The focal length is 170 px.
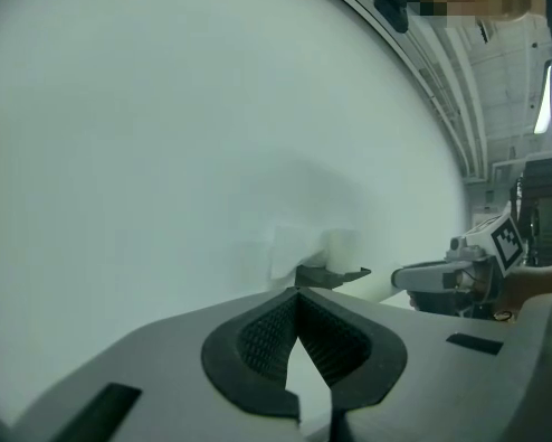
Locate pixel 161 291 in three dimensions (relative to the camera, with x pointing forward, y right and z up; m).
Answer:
(0.263, -0.203, -0.125)

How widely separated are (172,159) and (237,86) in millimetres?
208

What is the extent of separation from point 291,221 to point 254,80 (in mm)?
338

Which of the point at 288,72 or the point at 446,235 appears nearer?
the point at 288,72

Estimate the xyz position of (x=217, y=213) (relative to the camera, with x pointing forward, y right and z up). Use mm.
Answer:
(304, -108, 14)

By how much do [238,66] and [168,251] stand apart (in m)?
0.410

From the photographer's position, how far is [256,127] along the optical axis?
326 millimetres

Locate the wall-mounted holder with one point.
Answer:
(335, 276)

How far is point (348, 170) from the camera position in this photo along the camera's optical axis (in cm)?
45.3

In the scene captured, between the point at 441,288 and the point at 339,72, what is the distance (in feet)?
2.210

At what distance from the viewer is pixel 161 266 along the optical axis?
0.866 ft

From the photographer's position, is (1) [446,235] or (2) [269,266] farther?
(1) [446,235]

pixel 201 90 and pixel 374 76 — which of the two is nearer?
pixel 201 90

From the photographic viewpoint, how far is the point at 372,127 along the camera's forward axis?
1.686ft

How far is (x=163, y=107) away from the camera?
24.5 centimetres

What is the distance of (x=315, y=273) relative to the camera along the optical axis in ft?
1.218

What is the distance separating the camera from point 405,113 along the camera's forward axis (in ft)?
2.229

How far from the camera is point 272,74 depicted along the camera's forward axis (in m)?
0.332
